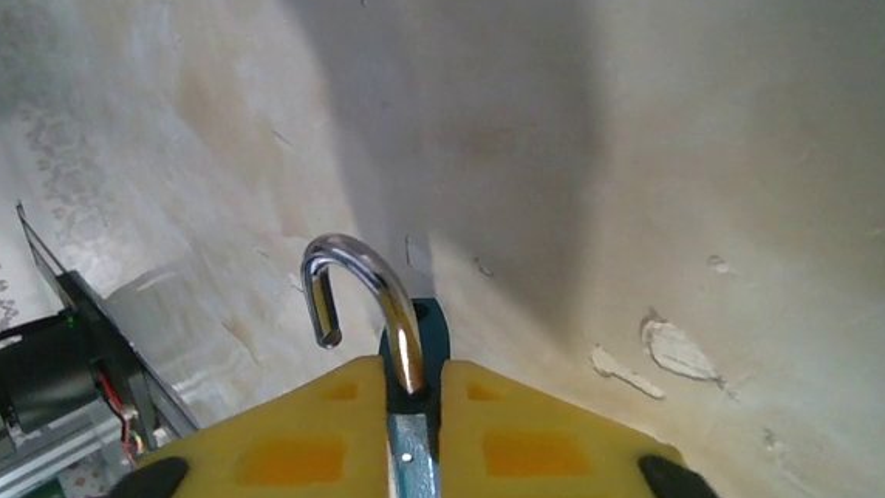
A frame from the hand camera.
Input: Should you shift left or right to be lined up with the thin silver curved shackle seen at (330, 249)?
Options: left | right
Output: left
